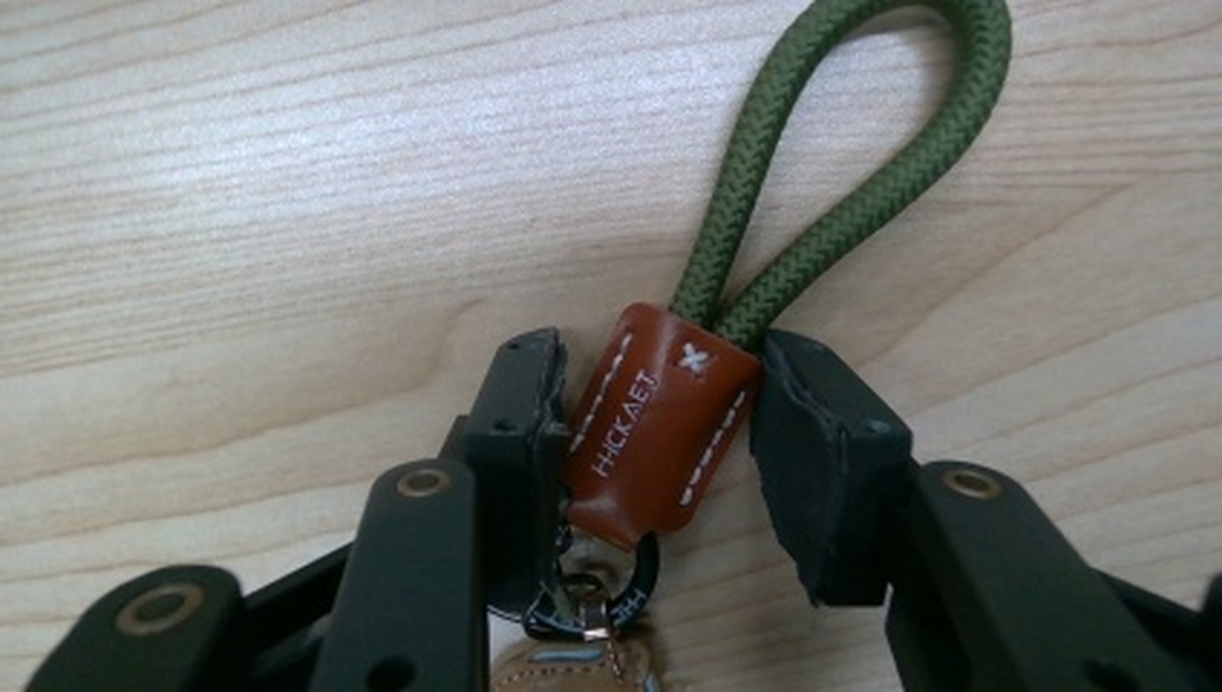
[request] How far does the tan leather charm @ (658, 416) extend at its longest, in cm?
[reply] It comes to about 3.2 cm.
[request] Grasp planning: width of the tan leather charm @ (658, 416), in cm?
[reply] I'd say 2.1 cm.
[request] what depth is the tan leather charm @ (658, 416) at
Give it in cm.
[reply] Maybe 9.1 cm.
